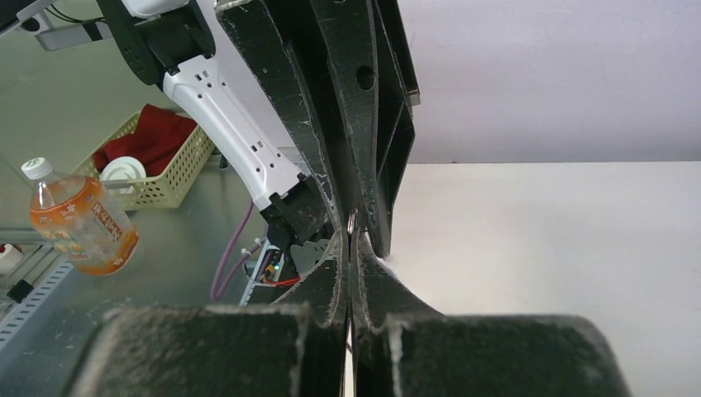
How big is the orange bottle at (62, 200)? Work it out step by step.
Actual span ≈ 19.7 cm
Opposite edges: (24, 164), (126, 262)
Span in the image = √((126 - 24)² + (262 - 164)²) = 141 px
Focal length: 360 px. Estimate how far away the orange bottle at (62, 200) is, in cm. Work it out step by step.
Distance from the camera = focal length × actual span / span in the image = 360 × 19.7 / 141 = 50.3 cm
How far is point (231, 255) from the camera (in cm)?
58.0
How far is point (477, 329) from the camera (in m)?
0.032
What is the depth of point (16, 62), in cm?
150.8
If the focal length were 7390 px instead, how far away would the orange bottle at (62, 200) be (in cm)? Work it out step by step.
Distance from the camera = focal length × actual span / span in the image = 7390 × 19.7 / 141 = 1032.5 cm
